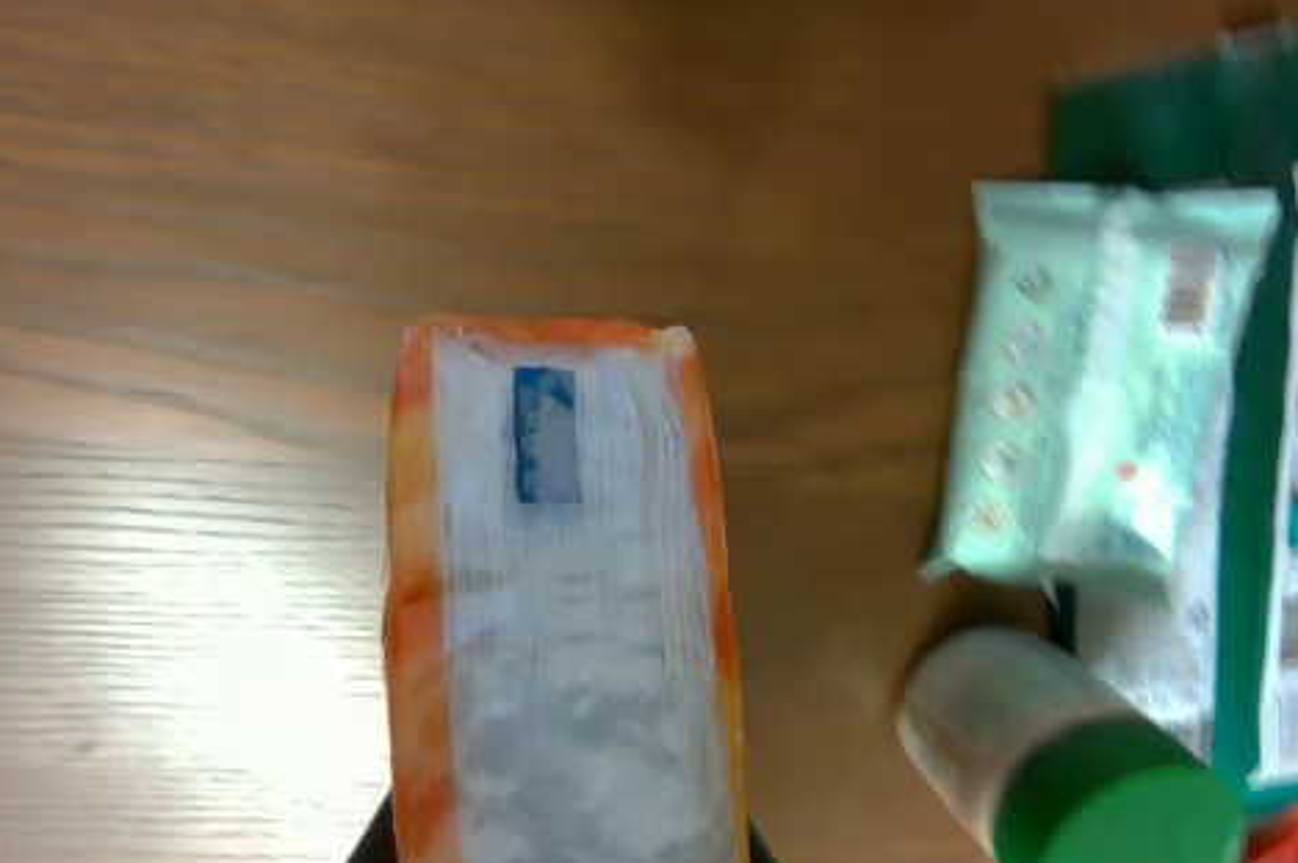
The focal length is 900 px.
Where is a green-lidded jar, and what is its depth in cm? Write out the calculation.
Pixel: (1108, 820)
Edges: (991, 852), (1134, 710)
Size in the image = sqrt((1134 - 991)**2 + (852 - 710)**2) = 202 px
Real size ~ 6.1 cm
Depth = focal length * real size / size in the image = 900 * 6.1 / 202 = 27.2 cm
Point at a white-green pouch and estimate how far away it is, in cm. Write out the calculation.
Pixel: (1119, 266)
Edges: (1077, 579), (1127, 189)
Size in the image = sqrt((1127 - 1077)**2 + (579 - 189)**2) = 393 px
Real size ~ 12.5 cm
Depth = focal length * real size / size in the image = 900 * 12.5 / 393 = 28.6 cm
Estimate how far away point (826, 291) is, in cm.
27.7
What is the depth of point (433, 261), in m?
0.258
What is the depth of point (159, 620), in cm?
28.2
